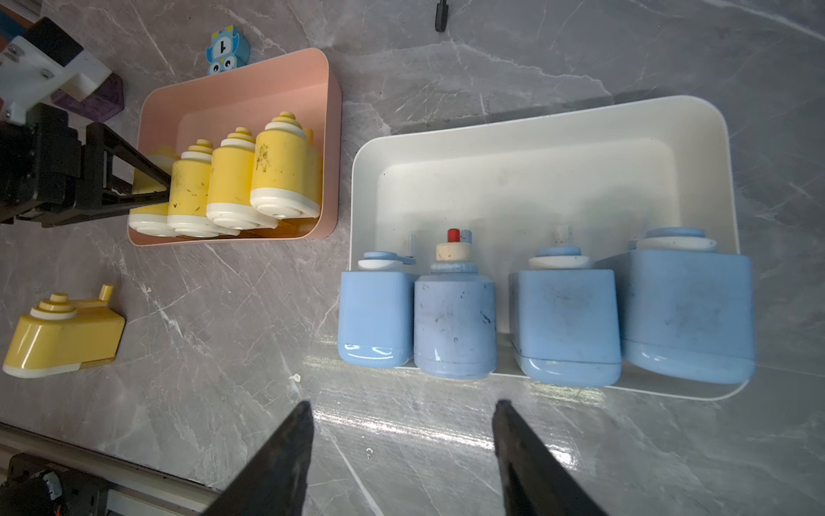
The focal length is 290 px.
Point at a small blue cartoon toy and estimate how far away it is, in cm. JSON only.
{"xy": [227, 54], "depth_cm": 36.5}
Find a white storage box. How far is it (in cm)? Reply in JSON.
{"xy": [608, 170], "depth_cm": 24.1}
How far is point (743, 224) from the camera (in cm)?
21.4
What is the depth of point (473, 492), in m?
0.245
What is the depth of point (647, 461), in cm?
21.4
